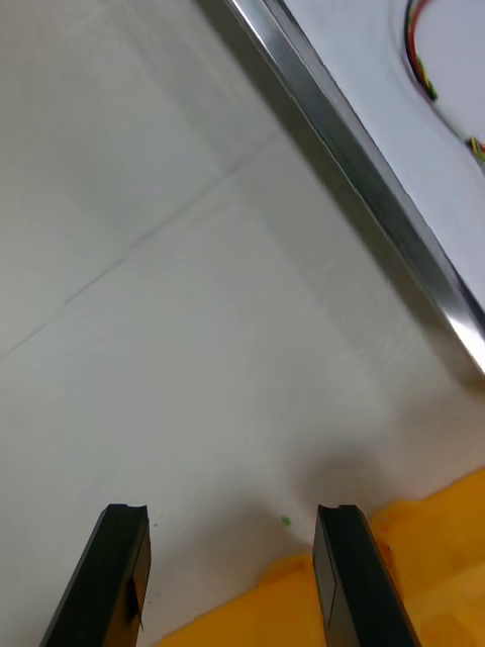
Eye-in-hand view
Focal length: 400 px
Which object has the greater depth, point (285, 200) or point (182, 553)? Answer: point (182, 553)
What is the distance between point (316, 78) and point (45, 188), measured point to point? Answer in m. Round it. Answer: 0.15
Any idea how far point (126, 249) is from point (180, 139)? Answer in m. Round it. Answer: 0.06
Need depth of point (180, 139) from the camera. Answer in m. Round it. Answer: 0.20
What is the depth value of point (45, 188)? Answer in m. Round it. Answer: 0.21
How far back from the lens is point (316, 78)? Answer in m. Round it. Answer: 0.19
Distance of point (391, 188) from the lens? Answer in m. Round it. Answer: 0.20
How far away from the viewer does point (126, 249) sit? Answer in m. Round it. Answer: 0.21
